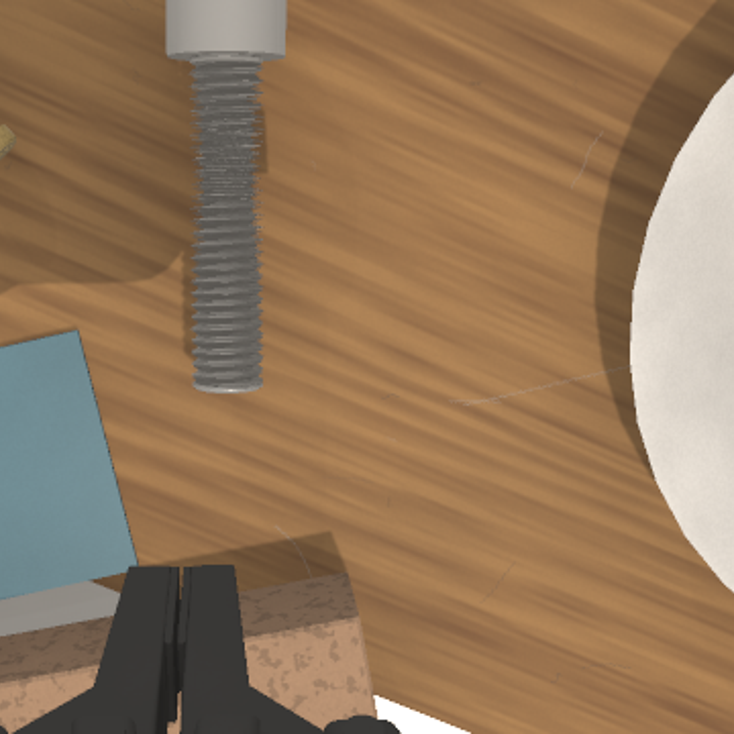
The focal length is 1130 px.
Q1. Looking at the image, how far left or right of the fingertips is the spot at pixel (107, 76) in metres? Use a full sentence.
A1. The horizontal offset in the image from the tool tip to the spot at pixel (107, 76) is 0.02 meters to the left.

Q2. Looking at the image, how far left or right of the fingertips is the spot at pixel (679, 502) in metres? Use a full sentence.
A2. The horizontal offset in the image from the tool tip to the spot at pixel (679, 502) is 0.10 meters to the right.

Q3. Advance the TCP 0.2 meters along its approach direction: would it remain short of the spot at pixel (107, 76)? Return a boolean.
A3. false

